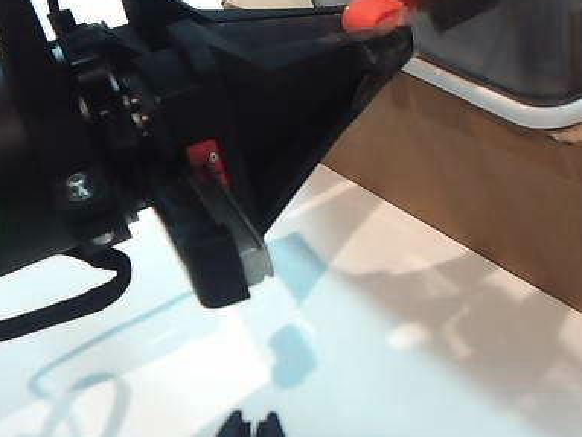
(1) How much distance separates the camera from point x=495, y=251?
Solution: 0.279 m.
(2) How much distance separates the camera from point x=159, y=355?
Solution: 0.311 m.
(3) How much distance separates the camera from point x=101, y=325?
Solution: 0.335 m.
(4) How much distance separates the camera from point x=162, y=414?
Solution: 0.291 m.
